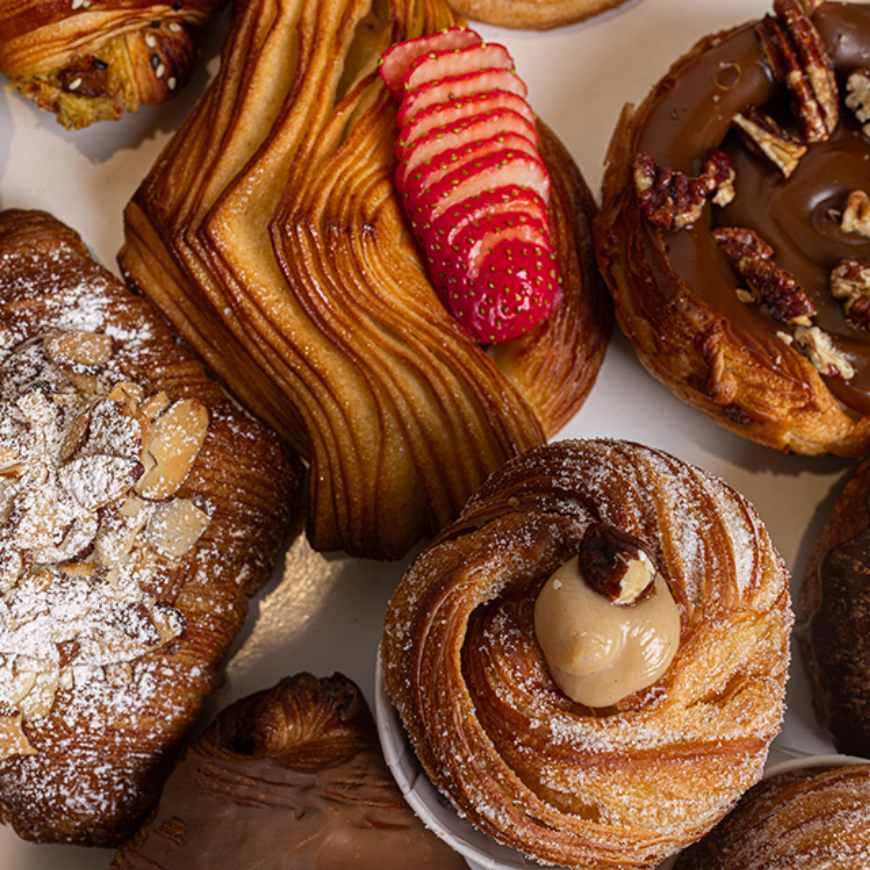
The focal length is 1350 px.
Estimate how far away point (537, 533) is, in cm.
25.4
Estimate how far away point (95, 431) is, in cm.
28.7
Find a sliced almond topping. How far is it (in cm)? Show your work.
Location: (173, 449)
Opposite edges: (150, 499), (195, 400)
Size in the image = sqrt((195 - 150)**2 + (499 - 400)**2) = 109 px
Real size ~ 2.4 cm
Depth = focal length * real size / size in the image = 1350 * 2.4 / 109 = 29.7 cm
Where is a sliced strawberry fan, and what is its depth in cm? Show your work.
Location: (473, 182)
Opposite edges: (438, 33), (511, 337)
Size in the image = sqrt((511 - 438)**2 + (337 - 33)**2) = 313 px
Real size ~ 6.9 cm
Depth = focal length * real size / size in the image = 1350 * 6.9 / 313 = 29.8 cm
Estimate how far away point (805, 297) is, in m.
0.295
